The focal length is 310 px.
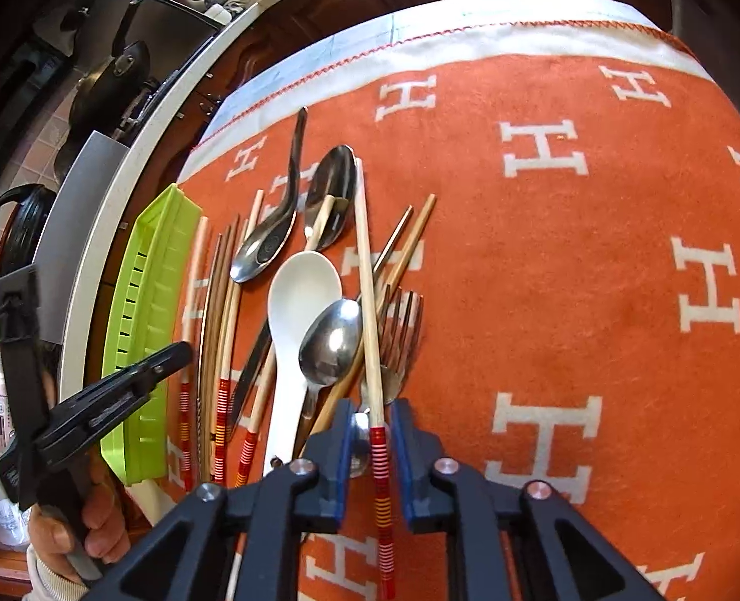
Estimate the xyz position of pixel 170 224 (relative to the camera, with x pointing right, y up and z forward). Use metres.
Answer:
(-0.194, 0.078, 0.247)

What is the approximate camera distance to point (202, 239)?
10.50 inches

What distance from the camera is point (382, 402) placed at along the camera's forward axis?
12.7cm

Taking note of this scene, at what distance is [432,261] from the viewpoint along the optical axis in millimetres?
145

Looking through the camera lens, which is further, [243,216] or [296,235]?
[243,216]

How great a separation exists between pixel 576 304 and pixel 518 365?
0.121 ft

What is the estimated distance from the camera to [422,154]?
167mm

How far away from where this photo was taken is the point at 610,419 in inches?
3.40

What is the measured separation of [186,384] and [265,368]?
107 millimetres

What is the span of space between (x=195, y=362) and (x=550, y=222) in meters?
0.259

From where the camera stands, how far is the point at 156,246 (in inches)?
9.12

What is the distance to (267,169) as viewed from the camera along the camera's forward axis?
24.3cm

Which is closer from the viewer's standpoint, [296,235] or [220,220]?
[296,235]

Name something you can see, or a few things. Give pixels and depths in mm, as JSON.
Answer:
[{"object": "red-banded chopstick", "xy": [371, 304], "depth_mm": 142}]

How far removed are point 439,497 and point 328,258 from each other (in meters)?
0.140

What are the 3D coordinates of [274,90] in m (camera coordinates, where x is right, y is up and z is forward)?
(-0.123, 0.278, 0.318)

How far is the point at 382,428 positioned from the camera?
0.398 ft

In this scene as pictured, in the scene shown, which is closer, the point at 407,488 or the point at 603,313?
the point at 407,488
